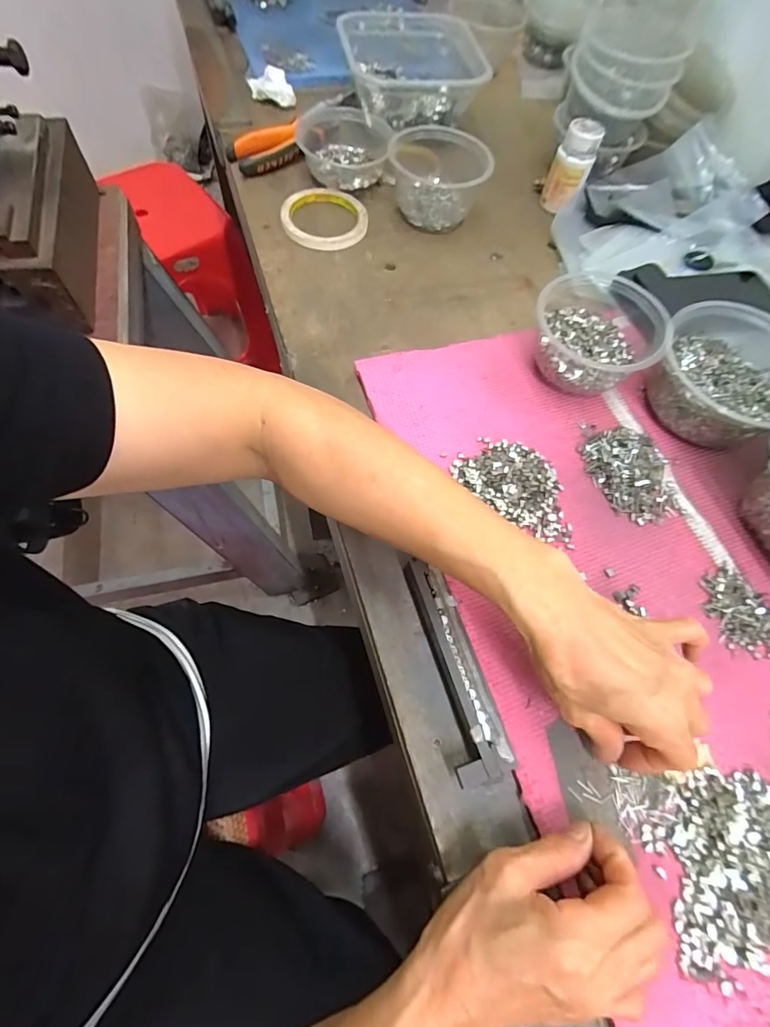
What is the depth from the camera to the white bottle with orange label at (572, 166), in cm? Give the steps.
Opposite edges: (590, 119), (552, 214)
True span across the line of sight ≈ 12.2 cm
Span in pixels = √((590 − 552)² + (214 − 119)²) = 102 px
Focal length ≈ 450 px
Depth = focal length × true span / span in pixels = 450 × 12.2 / 102 = 53.8 cm
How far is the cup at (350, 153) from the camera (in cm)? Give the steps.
Opposite edges: (295, 134), (393, 134)
True span across the line of sight ≈ 12.1 cm
Span in pixels = 393 − 295 = 98 px
Depth = focal length × true span / span in pixels = 450 × 12.1 / 98 = 55.6 cm
